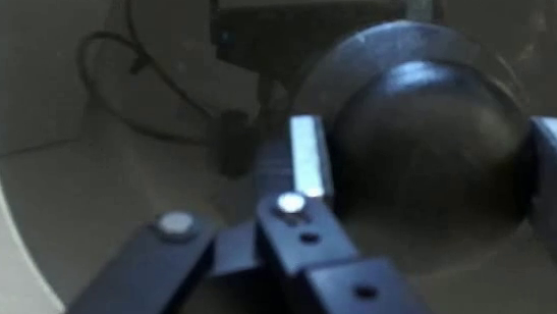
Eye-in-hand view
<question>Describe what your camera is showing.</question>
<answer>A blurry, dim view shows my dark metal gripper parts beside a dark, shiny rounded object, with a thin black cable looping over a dull grey-brown surface.</answer>
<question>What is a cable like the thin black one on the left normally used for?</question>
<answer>It is normally used to carry electrical power or signals.</answer>
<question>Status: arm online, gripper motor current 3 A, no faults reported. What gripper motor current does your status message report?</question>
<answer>3 A</answer>
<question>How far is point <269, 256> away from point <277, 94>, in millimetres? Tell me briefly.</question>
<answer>Roughly 93 millimetres in a straight line.</answer>
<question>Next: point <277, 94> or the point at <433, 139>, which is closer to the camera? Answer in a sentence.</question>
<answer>The point at <433, 139> sits closer.</answer>
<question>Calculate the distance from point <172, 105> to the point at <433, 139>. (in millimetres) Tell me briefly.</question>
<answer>approx 85 millimetres</answer>
